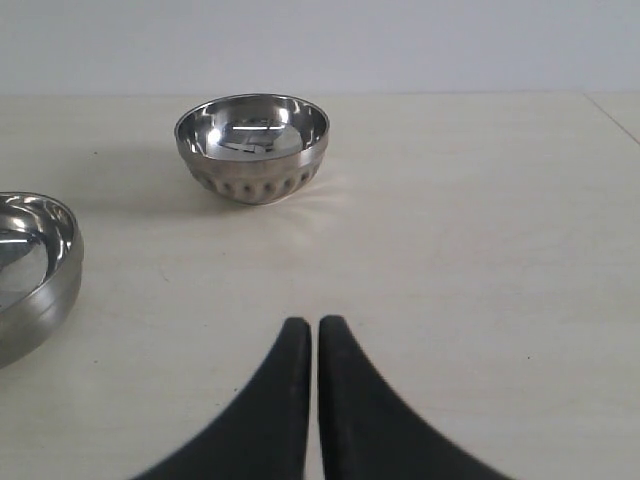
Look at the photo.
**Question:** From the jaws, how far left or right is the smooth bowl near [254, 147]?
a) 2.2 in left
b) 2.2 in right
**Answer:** a

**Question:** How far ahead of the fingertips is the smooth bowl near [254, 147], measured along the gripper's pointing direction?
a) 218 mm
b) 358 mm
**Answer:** b

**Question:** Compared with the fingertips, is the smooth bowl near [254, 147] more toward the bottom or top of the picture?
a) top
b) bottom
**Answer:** a

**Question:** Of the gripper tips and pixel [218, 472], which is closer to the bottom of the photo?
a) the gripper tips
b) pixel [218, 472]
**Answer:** b

